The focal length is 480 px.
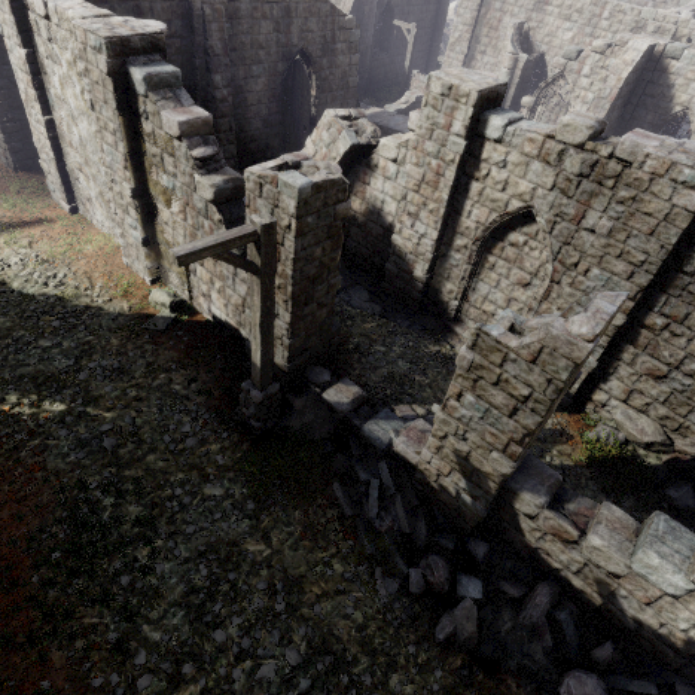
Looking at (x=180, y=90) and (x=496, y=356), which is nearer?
(x=496, y=356)

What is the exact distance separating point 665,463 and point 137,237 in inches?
530

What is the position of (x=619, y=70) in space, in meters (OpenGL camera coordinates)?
(10.43, 10.61, -17.55)

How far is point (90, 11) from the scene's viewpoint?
9910 millimetres

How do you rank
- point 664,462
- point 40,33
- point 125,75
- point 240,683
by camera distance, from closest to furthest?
1. point 240,683
2. point 125,75
3. point 664,462
4. point 40,33

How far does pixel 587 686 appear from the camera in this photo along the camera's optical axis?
6.92 metres

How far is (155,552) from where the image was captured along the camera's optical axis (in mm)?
7863

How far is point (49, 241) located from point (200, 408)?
303 inches

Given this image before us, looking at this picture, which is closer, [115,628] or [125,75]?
[115,628]

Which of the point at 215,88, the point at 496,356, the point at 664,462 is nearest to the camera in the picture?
the point at 496,356

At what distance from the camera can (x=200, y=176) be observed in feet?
30.9

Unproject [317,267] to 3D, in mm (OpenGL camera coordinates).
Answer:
(-544, 1504, -8749)

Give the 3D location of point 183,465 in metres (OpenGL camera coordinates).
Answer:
(-3.06, -2.18, -9.11)

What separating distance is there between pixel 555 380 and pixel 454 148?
268 inches

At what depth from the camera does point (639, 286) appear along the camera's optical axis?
363 inches

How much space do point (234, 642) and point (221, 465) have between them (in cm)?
302

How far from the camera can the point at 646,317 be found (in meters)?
9.73

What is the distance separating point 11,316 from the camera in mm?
11313

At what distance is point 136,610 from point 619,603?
7085mm

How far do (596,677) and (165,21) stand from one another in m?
18.5

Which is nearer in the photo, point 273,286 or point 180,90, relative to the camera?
point 273,286

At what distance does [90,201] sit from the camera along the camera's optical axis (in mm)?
14076

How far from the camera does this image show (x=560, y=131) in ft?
30.0
